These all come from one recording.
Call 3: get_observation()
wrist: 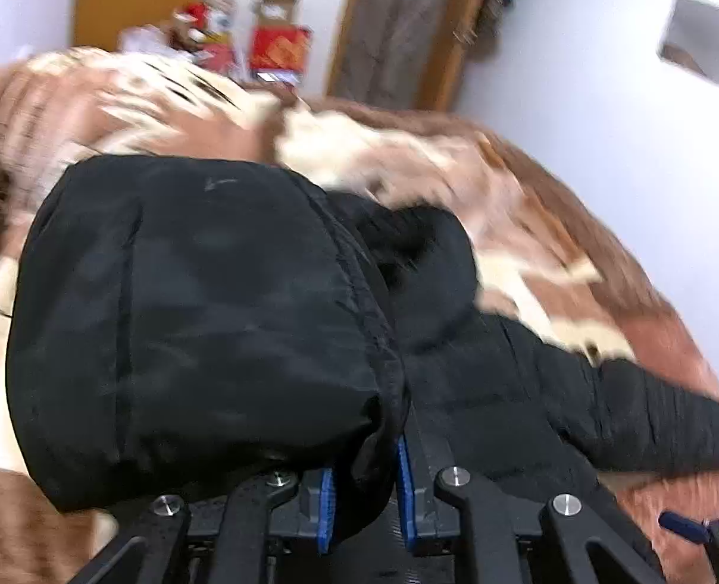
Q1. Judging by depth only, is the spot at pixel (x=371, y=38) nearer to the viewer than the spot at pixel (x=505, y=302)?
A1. no

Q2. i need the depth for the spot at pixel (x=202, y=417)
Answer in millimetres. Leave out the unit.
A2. 80

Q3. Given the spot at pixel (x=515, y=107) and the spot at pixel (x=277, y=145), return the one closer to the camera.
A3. spot at pixel (x=277, y=145)

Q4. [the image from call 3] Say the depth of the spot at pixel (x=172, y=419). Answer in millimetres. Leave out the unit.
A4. 79

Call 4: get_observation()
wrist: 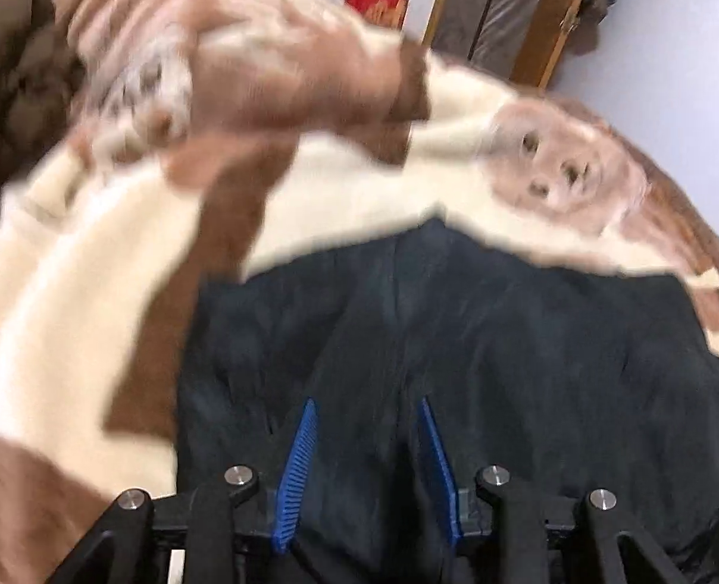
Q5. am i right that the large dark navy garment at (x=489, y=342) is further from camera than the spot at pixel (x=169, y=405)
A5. no

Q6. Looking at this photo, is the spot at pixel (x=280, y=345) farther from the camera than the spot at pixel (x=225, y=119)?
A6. no

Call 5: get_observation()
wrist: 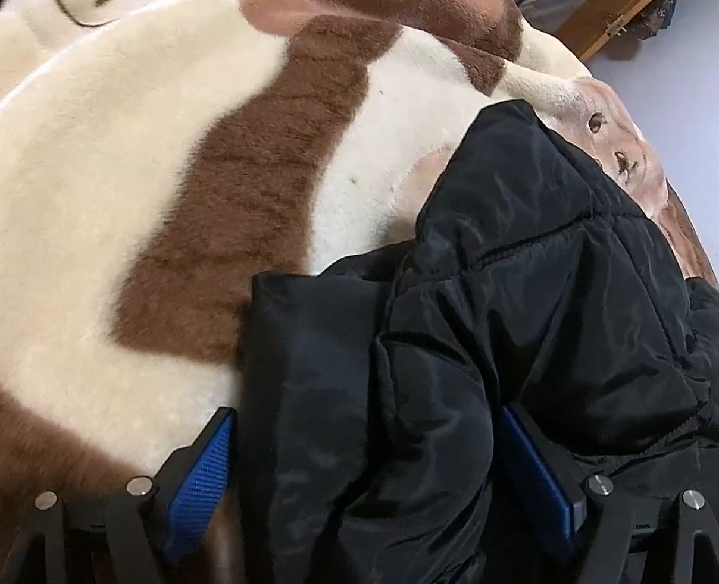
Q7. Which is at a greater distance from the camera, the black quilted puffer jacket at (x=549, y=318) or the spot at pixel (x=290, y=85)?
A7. spot at pixel (x=290, y=85)

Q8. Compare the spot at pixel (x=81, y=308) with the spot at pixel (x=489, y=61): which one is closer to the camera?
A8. spot at pixel (x=81, y=308)

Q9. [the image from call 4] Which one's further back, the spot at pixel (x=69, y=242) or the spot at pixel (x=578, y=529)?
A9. spot at pixel (x=69, y=242)

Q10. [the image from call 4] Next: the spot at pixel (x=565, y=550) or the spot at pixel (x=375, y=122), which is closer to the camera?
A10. spot at pixel (x=565, y=550)

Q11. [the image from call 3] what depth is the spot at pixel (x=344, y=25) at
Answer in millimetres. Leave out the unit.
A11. 2109

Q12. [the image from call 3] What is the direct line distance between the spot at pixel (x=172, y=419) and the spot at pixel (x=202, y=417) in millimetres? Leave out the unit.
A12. 9

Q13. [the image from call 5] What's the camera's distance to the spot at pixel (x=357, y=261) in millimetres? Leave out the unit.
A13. 143

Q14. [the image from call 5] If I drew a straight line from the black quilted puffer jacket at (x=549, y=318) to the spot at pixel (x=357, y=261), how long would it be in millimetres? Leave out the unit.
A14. 75

